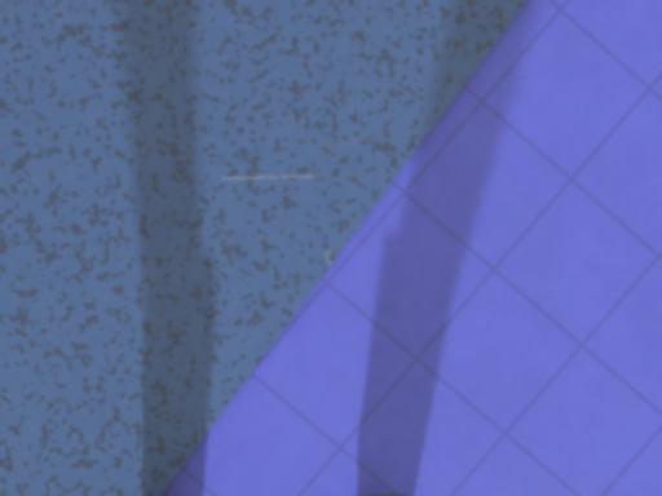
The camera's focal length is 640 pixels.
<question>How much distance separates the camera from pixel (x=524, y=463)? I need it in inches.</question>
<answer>4.9 in.</answer>
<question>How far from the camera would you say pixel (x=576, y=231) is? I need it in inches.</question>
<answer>4.8 in.</answer>
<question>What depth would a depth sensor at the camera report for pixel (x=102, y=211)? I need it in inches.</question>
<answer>4.7 in.</answer>
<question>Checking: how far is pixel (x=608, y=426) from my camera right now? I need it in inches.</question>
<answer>4.9 in.</answer>
